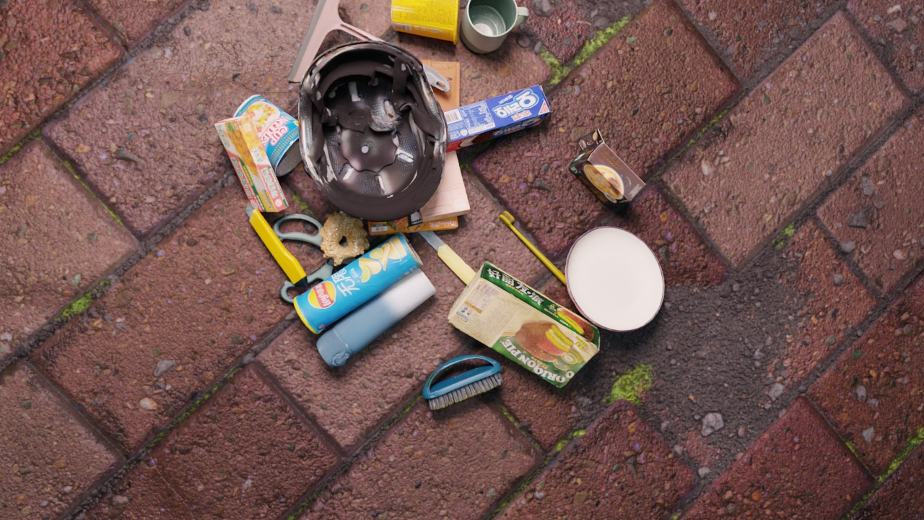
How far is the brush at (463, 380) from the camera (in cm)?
115.0
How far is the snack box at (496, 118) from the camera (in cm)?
112.9
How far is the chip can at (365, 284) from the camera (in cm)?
109.1
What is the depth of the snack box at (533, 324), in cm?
113.4
